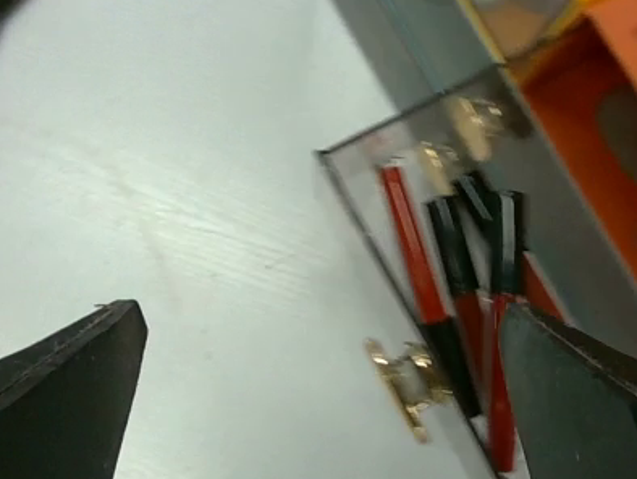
Range to pixel (298, 209)?
(A) 0.75 m (B) 0.13 m (C) 0.42 m (D) 0.24 m

(C)

the depth at pixel (316, 444)?
(A) 0.40 m (B) 0.62 m (C) 0.17 m (D) 0.26 m

(A)

Pixel (566, 81) or pixel (303, 46), which one's closer?
(A) pixel (566, 81) (B) pixel (303, 46)

(A)

What's the distance to pixel (7, 426) from the camera position?
(A) 0.09 m (B) 0.04 m (C) 0.18 m

(A)

